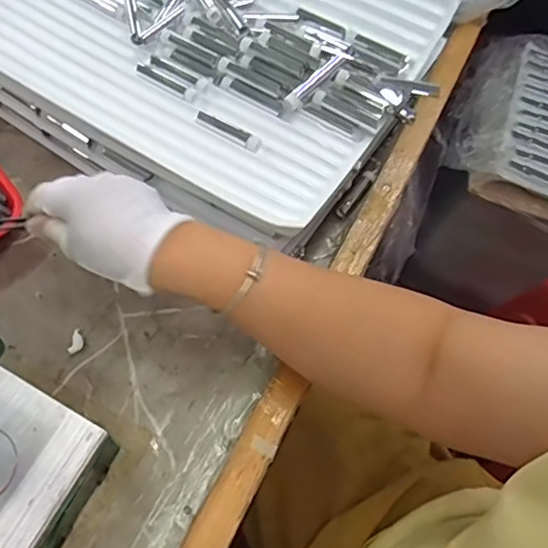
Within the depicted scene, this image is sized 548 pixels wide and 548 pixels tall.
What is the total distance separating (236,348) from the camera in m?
0.477

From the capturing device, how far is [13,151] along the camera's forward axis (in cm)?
55.1

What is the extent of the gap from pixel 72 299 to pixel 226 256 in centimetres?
18.2

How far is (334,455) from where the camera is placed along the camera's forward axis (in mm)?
523

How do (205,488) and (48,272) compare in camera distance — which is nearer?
(205,488)

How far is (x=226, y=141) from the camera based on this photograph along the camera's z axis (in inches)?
17.90

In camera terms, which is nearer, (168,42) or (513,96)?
(168,42)

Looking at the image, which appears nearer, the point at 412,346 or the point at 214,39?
the point at 412,346

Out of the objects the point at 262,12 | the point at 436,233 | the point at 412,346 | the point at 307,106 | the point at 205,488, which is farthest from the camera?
the point at 436,233

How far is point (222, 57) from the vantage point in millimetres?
489

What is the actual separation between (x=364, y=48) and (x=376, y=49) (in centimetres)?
1.3

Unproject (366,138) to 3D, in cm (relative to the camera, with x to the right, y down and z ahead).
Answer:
(8.0, -11.9, 48.1)

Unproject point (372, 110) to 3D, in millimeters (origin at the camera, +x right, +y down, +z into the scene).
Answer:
(87, -146, 486)

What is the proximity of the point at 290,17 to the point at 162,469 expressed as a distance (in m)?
0.429

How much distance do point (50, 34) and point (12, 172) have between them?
0.143m

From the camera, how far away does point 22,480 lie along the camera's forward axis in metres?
0.367

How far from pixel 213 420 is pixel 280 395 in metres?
0.057

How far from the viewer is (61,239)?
15.28 inches

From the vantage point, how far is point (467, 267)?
104.7 centimetres

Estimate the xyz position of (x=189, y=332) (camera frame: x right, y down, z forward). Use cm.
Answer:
(-7.5, 5.0, 47.9)

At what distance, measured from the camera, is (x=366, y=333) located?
0.365 meters

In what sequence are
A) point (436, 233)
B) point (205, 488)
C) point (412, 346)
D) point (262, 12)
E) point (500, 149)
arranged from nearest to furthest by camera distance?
point (412, 346) < point (205, 488) < point (262, 12) < point (500, 149) < point (436, 233)

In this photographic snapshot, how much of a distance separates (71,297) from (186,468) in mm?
180
